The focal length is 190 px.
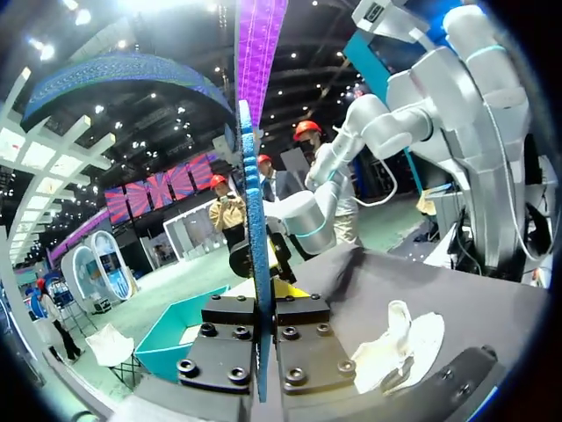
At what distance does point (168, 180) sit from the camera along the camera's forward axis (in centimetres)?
619.3

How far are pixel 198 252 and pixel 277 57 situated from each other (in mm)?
7038

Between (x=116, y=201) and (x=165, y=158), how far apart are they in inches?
106.60

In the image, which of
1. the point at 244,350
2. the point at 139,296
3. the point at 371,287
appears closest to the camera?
the point at 244,350

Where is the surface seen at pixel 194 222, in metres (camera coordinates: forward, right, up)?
(6.415, -2.967, -0.454)

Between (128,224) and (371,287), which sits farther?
(128,224)

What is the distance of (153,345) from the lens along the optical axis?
385mm

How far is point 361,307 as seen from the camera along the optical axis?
0.44 metres

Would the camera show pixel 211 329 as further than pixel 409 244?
No

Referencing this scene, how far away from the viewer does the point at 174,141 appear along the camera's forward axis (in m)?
5.43

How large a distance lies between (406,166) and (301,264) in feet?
14.84

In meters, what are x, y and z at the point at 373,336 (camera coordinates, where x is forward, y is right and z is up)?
(0.311, 0.228, -0.290)

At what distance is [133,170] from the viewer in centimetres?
543.4

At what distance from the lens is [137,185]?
5.81 m

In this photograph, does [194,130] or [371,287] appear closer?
[371,287]

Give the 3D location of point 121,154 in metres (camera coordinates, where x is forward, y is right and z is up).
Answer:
(4.401, -5.093, 1.867)

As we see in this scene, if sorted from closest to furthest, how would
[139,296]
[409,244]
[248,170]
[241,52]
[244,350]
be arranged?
[244,350] < [248,170] < [409,244] < [241,52] < [139,296]

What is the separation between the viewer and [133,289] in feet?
14.63

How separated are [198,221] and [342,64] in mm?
7662

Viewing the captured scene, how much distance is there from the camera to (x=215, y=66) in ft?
12.21

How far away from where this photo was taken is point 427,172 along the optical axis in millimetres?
974

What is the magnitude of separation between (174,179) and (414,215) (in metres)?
7.32

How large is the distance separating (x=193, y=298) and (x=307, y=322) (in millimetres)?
759
